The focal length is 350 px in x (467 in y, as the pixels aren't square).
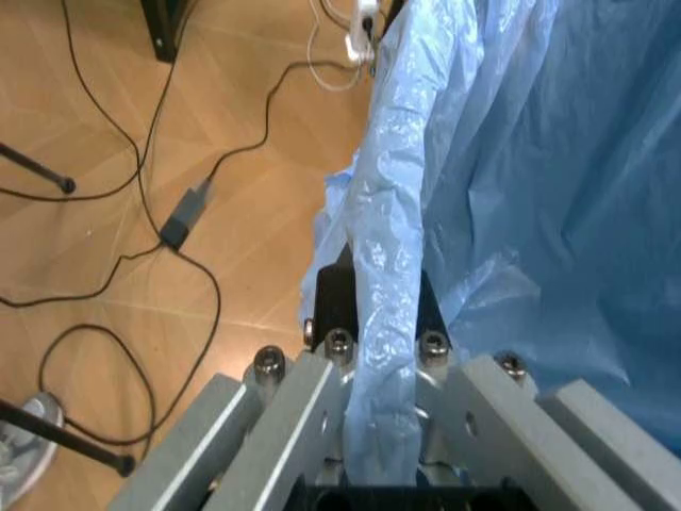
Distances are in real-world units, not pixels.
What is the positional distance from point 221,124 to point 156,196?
0.857ft

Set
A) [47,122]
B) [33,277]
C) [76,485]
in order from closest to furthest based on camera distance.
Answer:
[76,485] < [33,277] < [47,122]

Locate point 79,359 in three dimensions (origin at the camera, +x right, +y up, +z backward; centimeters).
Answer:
(-60.7, -17.2, -79.5)

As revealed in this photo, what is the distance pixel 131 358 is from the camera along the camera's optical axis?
81.4 centimetres

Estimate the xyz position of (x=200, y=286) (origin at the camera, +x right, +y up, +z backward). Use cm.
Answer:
(-36.2, -5.2, -89.6)

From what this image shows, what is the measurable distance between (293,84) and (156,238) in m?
0.584

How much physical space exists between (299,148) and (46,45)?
0.840 metres

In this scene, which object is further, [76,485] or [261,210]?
[261,210]

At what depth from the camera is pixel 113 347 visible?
815 millimetres

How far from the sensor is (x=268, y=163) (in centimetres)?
105.4

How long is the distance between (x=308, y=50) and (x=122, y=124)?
0.635 metres

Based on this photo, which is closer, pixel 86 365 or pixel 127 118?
pixel 86 365

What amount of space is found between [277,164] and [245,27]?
1.535ft

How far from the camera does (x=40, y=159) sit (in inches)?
37.22

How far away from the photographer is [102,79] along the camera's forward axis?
42.00 inches

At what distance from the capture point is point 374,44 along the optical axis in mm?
1216

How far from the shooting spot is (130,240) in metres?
0.908

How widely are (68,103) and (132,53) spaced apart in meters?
0.227

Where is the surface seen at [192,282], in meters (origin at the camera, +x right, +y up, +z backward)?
(-0.385, -0.043, -0.896)

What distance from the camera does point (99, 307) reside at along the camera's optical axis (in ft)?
2.758

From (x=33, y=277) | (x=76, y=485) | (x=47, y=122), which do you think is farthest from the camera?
(x=47, y=122)

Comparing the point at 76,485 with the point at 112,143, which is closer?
the point at 76,485

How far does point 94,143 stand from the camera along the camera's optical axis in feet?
3.242
